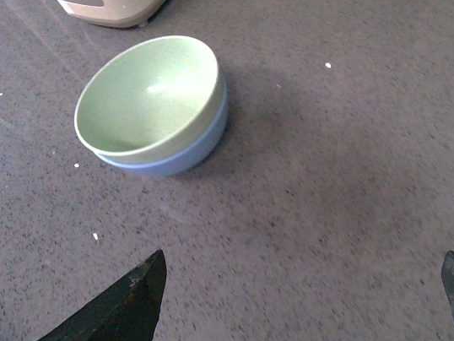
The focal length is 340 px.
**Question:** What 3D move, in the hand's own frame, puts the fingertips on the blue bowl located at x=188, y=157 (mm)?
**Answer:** left 76, down 50, forward 177

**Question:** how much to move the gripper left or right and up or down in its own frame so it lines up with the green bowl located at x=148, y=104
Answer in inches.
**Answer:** left 5.3, down 1.2

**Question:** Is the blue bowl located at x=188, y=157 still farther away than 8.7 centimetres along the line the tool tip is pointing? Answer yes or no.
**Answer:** yes

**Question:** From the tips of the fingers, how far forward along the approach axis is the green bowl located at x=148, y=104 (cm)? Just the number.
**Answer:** 26.4

